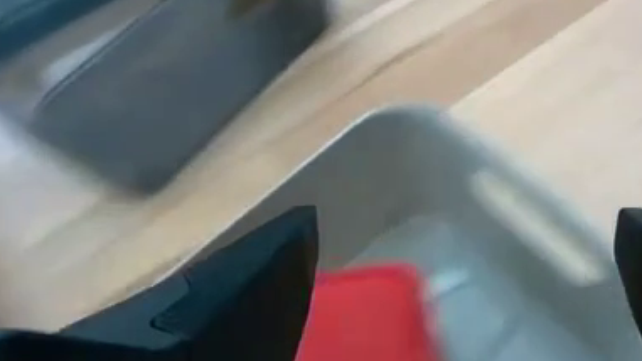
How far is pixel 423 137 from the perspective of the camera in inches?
8.51

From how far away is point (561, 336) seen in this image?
0.745 ft

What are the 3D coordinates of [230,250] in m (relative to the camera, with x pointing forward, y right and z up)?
(0.088, -0.013, -0.011)

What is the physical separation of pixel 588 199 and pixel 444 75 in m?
0.11

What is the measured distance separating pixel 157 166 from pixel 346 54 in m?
0.13

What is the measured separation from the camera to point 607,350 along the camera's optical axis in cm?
21.7

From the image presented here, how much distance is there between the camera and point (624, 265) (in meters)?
0.10

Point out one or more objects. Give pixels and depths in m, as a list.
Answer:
- pink-red packet [364,341]: 0.198 m

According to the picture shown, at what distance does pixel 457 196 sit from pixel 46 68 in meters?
0.30

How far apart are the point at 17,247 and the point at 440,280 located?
0.23 meters

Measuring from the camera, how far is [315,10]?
0.34m

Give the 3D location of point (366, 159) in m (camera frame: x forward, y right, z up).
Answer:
(0.224, 0.019, 0.009)

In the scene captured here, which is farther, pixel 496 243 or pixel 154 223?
pixel 154 223

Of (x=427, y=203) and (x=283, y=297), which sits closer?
(x=283, y=297)

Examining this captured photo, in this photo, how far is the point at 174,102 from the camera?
303 mm

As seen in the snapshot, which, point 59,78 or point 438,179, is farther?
point 59,78

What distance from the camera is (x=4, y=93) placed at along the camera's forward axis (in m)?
0.39

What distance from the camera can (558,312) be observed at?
0.23 metres
